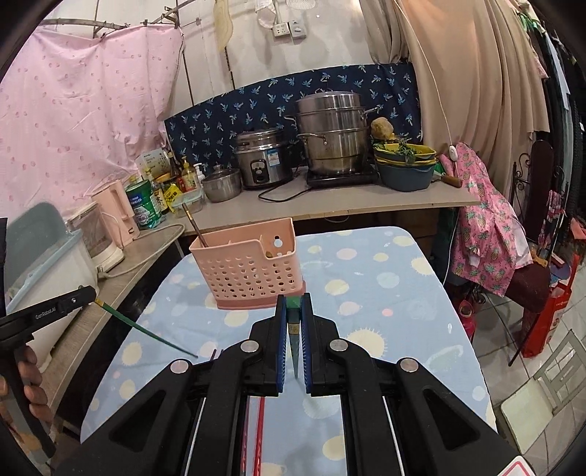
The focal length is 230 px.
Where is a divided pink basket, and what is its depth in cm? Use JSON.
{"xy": [249, 265], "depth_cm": 37.8}
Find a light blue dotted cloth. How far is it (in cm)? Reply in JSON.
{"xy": [371, 280], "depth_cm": 42.7}
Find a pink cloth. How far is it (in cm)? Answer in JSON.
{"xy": [483, 252], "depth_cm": 65.2}
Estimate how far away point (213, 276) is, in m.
0.40
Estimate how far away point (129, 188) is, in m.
0.80
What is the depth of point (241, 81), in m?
1.02
